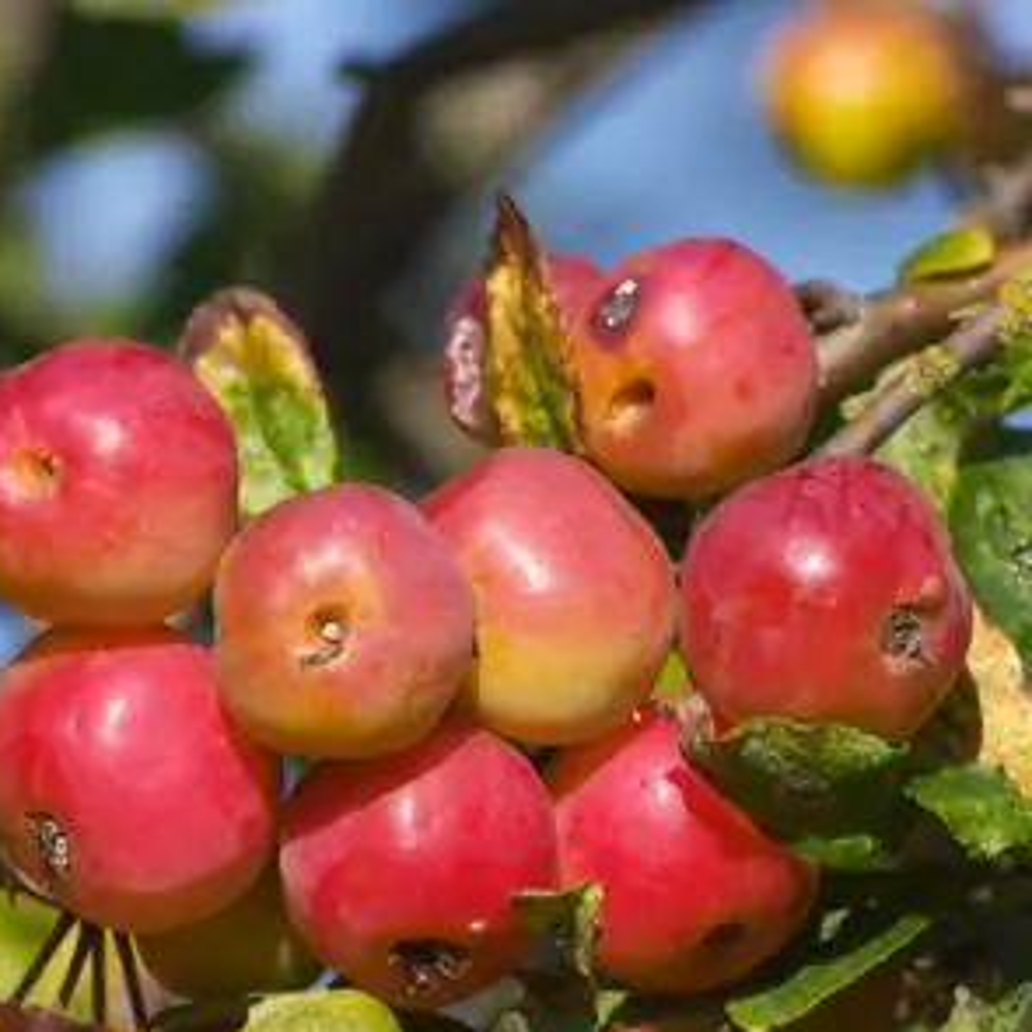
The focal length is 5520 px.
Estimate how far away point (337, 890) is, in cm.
53.3
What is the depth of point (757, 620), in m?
0.535
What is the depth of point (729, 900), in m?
0.540
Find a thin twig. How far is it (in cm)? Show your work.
Position in the image: (921, 383)
Opposite edges: (820, 453), (1005, 313)
Apparent span = √((1005 − 820)² + (453 − 313)²) = 232 px
True span ≈ 2.5 cm
Depth = focal length × true span ÷ apparent span = 5520 × 2.5 ÷ 232 = 59.5 cm
